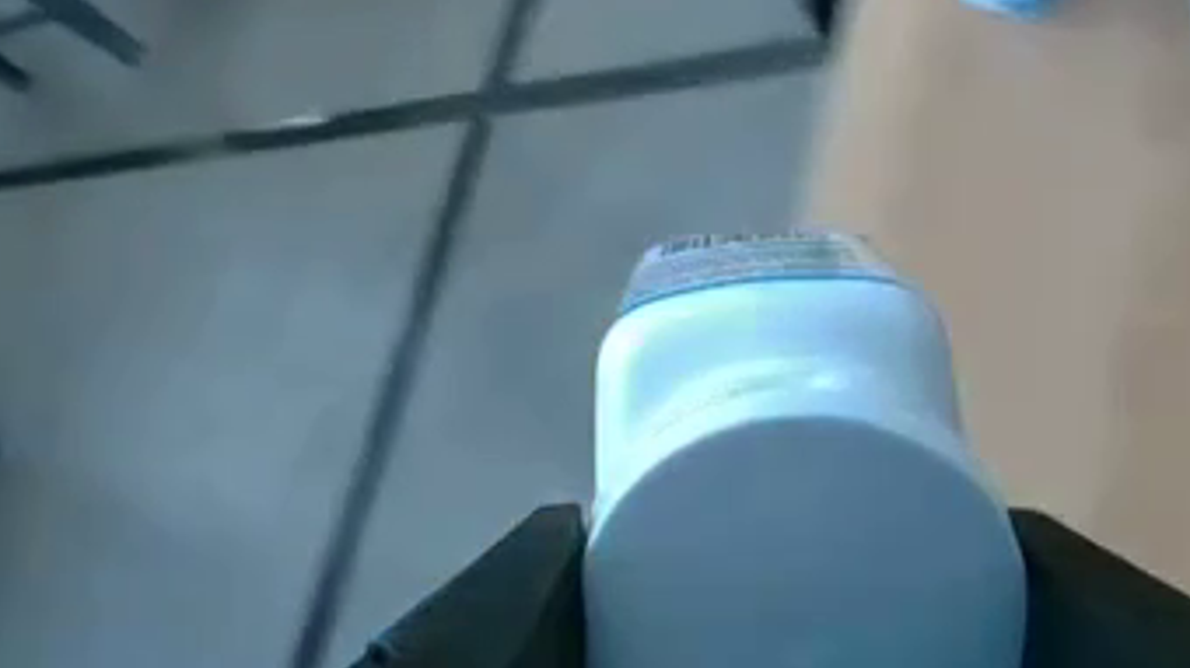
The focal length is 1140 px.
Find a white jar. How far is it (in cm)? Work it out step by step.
Location: (806, 571)
Endpoints: (589, 540), (1013, 540)
Size in pixels = 1013 − 589 = 424 px
Physical size ≈ 3.5 cm
Distance = focal length × physical size / size in pixels = 1140 × 3.5 / 424 = 9.4 cm
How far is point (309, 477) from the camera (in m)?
2.014
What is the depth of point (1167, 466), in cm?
30.9
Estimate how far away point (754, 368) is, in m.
0.106
